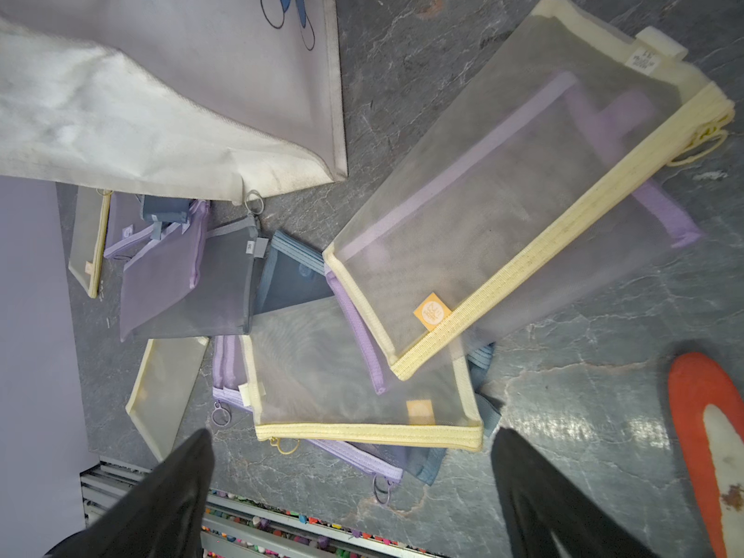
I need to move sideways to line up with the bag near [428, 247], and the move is 6 cm to the right.
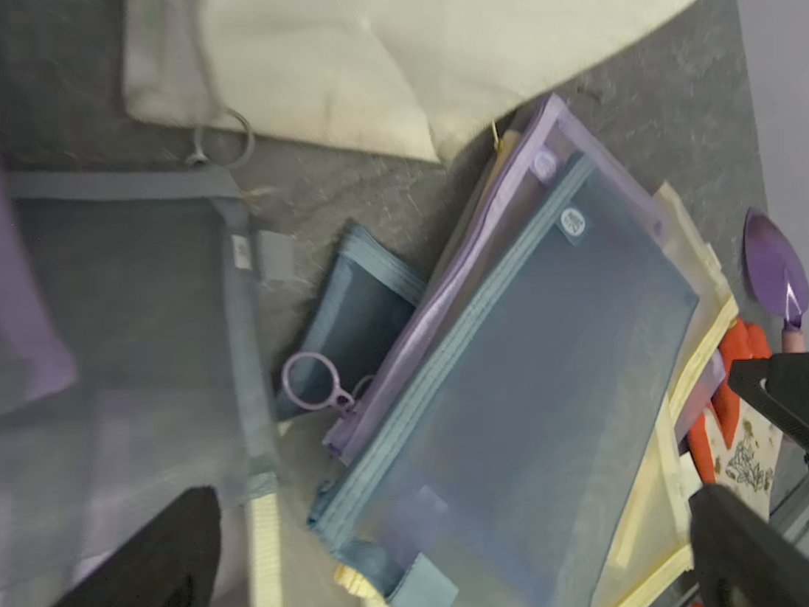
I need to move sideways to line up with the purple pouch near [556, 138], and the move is 7 cm to the right.
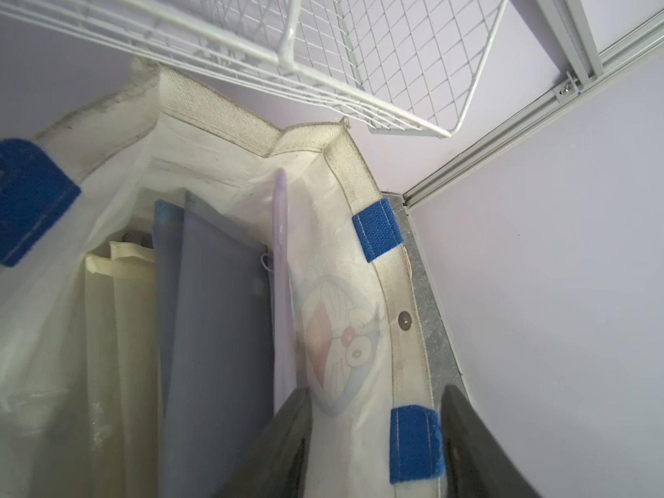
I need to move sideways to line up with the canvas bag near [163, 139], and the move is 12 cm to the left.
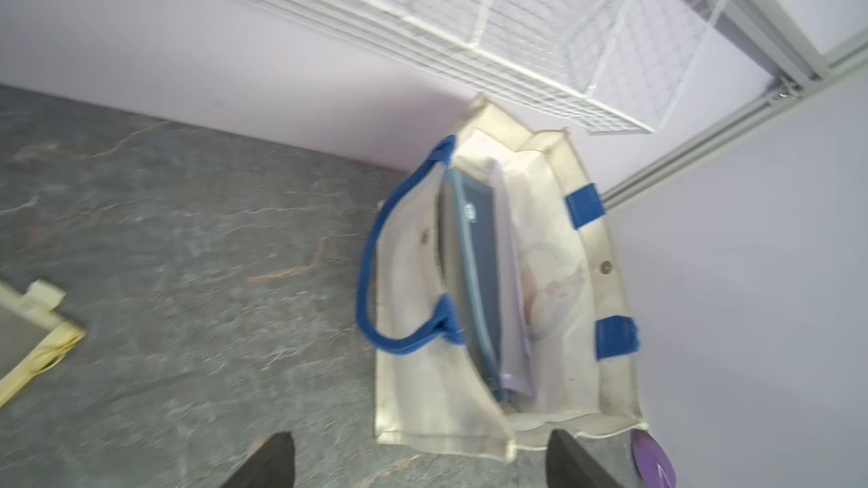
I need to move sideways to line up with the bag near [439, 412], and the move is 2 cm to the right.
